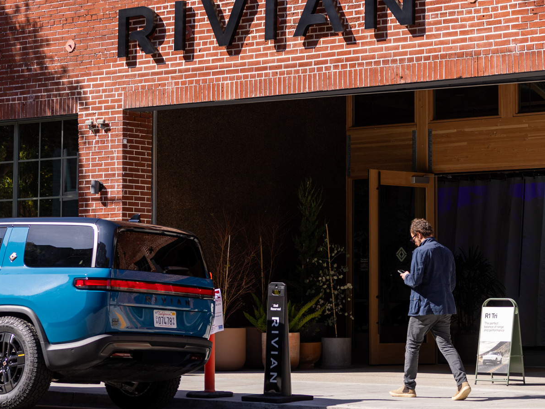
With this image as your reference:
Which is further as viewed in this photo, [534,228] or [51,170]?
[534,228]

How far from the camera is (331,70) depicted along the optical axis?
43.6 feet

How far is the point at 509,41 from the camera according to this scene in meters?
12.4

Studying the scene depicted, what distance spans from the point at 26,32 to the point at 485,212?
8.77m

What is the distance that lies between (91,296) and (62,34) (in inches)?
267

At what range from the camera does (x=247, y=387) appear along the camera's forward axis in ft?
41.4

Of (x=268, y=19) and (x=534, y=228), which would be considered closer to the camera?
(x=268, y=19)

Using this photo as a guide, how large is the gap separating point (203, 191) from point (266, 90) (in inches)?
114

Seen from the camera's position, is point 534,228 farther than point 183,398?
Yes

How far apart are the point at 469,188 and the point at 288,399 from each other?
8968 mm

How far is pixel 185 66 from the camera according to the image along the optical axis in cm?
1421

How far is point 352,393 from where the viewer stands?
38.5 ft

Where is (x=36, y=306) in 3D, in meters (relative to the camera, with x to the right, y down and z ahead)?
(-2.11, 0.91, 9.50)

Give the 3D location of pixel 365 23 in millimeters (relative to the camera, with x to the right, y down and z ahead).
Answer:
(1130, -2206, 13102)

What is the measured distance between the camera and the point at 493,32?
40.9 ft

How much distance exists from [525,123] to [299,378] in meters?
5.72

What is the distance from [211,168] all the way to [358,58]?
393 cm

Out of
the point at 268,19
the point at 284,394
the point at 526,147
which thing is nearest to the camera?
the point at 284,394

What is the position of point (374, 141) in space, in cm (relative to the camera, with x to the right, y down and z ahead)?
(171, -107, 1824)

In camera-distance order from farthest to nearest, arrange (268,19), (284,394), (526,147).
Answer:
(526,147), (268,19), (284,394)

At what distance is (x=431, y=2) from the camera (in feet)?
41.9

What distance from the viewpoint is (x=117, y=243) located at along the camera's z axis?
9.56 meters

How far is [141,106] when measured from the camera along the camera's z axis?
14478 millimetres
